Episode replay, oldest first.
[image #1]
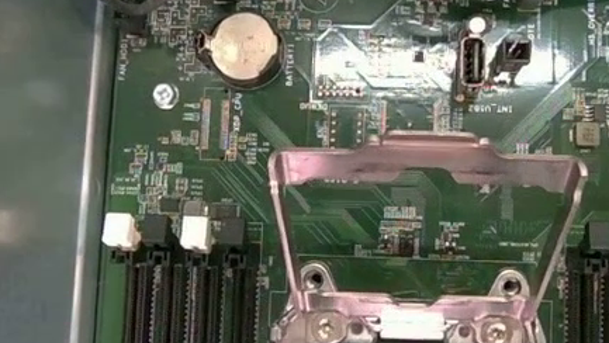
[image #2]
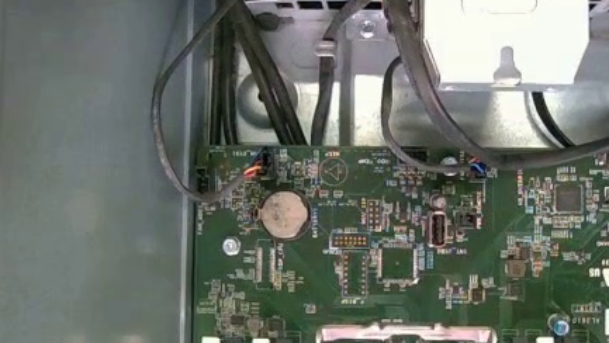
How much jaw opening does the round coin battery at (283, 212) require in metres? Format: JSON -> {"value_m": 0.022}
